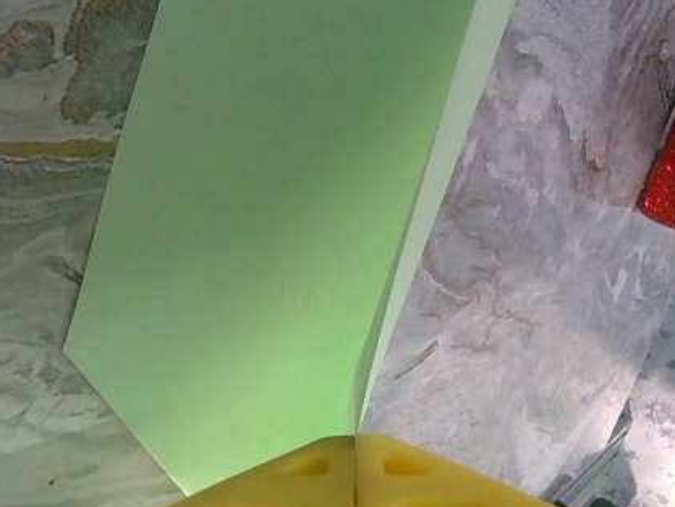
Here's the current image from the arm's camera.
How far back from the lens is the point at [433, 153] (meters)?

about 0.167 meters

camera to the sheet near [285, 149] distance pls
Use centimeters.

about 12.5 centimeters

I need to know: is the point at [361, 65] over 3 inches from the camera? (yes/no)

yes

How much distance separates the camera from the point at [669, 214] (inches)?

about 13.0 inches

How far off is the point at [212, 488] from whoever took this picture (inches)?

about 2.9 inches

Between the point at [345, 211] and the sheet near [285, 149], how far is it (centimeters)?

about 2.8 centimeters

